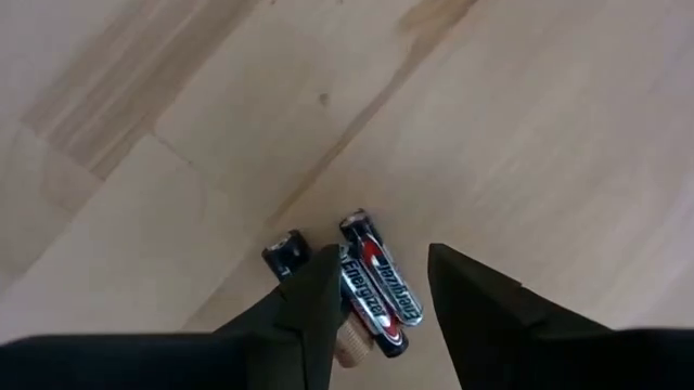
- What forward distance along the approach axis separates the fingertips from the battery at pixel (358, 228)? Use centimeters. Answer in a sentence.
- Along where the gripper points, the separation between its tips and the battery at pixel (358, 228) is 0.5 centimeters.
